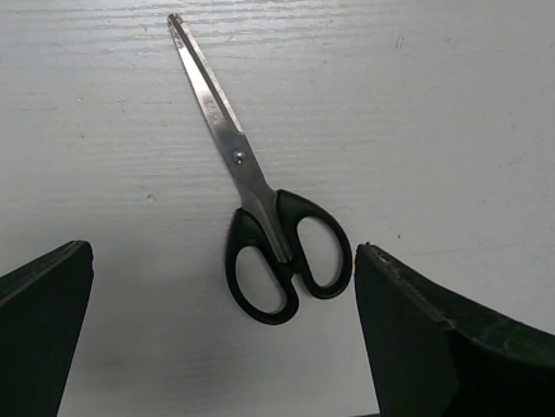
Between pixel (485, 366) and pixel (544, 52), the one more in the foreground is pixel (485, 366).
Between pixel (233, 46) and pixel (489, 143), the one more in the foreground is pixel (233, 46).
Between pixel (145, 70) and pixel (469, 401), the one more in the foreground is pixel (469, 401).
